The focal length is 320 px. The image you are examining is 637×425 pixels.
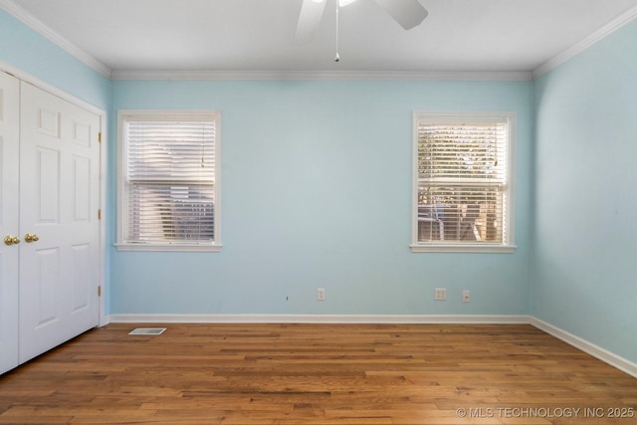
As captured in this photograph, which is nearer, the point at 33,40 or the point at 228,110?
the point at 33,40

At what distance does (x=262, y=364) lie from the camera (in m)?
2.52

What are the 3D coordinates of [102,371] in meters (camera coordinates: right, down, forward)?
(-1.63, 1.20, 2.41)

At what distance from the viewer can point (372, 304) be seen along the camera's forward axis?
3.50 meters

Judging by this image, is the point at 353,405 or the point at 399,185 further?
the point at 399,185

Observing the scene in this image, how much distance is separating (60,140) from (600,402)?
4.52 meters

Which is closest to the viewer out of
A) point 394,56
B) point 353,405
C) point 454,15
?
point 353,405

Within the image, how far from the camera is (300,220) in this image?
3.49 metres

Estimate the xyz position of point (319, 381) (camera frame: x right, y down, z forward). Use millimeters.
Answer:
(11, 1202, 2270)

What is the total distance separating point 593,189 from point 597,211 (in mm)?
191

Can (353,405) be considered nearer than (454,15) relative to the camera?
Yes

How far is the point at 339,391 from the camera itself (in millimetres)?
2145

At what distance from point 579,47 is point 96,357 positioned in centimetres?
496

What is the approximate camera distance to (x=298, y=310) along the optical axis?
11.5ft

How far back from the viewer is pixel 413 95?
137 inches

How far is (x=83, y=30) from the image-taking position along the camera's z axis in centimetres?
269

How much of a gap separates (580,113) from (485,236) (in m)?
1.43

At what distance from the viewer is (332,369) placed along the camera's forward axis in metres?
2.44

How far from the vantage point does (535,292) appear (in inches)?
135

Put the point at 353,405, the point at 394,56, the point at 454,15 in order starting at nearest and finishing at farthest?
the point at 353,405, the point at 454,15, the point at 394,56

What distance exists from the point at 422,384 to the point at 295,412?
93 cm

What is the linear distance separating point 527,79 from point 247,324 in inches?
159

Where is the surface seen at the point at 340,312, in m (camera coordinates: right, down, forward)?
(0.25, 1.09, 3.50)
